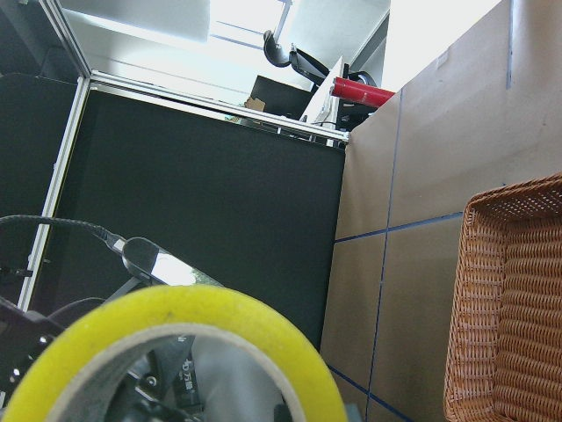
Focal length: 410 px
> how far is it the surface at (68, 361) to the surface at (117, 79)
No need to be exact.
56 inches
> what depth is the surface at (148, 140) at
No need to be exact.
53 inches
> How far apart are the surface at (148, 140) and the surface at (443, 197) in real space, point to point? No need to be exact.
38 inches
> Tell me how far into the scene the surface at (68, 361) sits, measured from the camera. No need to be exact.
4 inches
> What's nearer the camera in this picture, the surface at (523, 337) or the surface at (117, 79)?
the surface at (523, 337)
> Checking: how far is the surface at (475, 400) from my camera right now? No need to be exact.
23 inches
